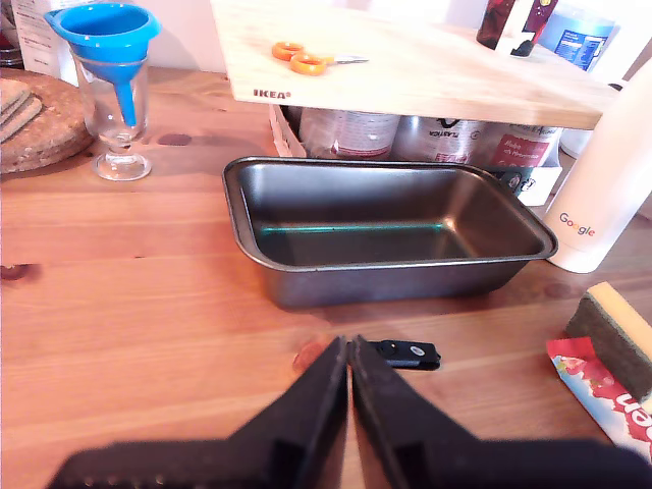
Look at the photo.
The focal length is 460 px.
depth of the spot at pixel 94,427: 26.7 centimetres
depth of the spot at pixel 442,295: 40.4 centimetres
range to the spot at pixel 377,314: 37.5 centimetres
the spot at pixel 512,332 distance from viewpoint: 38.5 centimetres
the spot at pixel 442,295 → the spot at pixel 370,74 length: 20.1 centimetres
